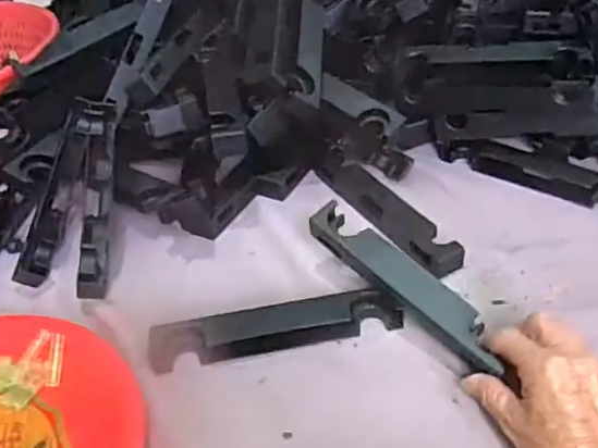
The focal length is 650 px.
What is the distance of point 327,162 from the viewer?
67.6 centimetres

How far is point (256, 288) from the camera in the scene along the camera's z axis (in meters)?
0.570

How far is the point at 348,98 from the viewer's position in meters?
0.658

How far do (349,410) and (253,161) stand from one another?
0.952 feet

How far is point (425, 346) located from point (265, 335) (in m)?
0.126

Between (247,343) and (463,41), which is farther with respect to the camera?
(463,41)

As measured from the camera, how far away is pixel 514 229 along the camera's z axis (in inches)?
23.46

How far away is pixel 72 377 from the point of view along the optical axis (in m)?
0.508

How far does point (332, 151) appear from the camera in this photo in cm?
67.5

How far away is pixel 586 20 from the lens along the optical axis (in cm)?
62.2

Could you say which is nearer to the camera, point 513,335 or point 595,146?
point 513,335

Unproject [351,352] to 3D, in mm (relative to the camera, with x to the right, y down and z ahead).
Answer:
(41, 101, 506)

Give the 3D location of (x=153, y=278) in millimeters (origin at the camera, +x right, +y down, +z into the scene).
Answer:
(-133, 50, 600)

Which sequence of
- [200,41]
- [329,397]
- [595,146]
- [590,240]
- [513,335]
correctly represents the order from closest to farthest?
[513,335], [329,397], [590,240], [595,146], [200,41]

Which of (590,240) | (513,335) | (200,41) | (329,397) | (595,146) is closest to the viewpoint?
(513,335)

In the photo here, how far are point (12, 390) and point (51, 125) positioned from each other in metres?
0.301

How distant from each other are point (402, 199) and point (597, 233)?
0.181m

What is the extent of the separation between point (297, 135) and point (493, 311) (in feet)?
0.896

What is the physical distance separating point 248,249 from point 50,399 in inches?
8.20

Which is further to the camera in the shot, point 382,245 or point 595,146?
point 595,146

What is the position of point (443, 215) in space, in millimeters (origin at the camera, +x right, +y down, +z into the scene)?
(138, -8, 614)

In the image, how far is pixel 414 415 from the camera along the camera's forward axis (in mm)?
456

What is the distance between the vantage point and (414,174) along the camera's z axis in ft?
2.183
